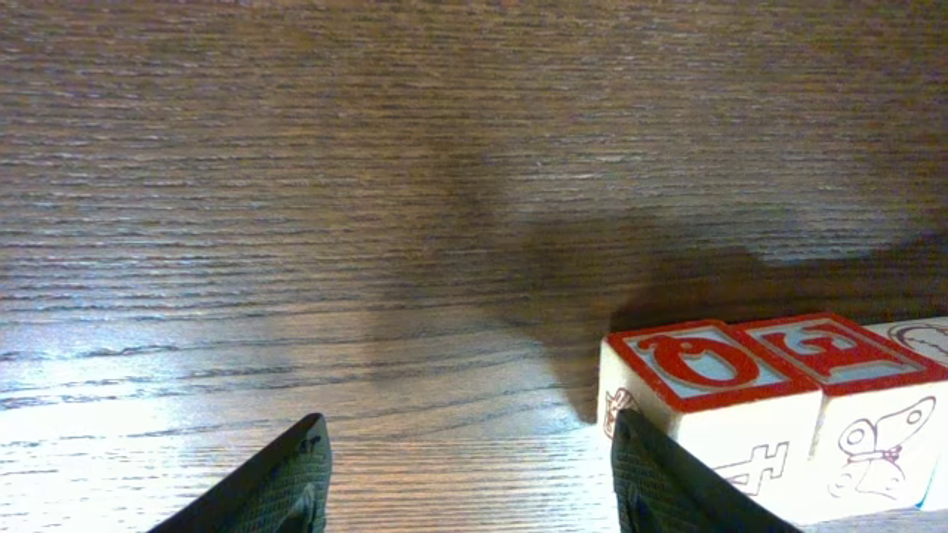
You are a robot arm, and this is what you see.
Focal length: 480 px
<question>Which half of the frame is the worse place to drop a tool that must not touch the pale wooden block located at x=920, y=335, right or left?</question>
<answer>Right.</answer>
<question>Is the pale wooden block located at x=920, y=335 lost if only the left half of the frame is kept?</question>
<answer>Yes.</answer>
